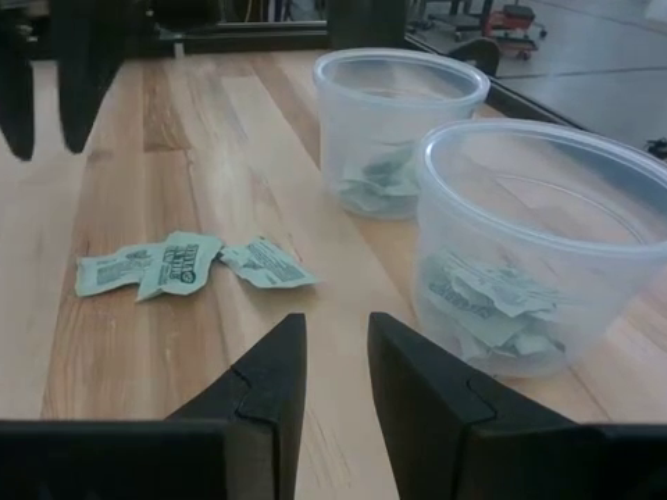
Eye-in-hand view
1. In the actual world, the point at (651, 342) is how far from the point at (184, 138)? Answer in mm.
I'd say 358mm.
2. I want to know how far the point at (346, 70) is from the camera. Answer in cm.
The depth is 31.1cm.
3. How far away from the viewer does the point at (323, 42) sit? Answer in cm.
Depth: 64.8cm.
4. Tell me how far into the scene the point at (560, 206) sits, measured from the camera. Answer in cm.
The point at (560, 206) sits about 23.8cm away.
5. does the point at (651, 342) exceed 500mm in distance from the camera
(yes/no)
no
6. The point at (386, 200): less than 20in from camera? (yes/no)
yes
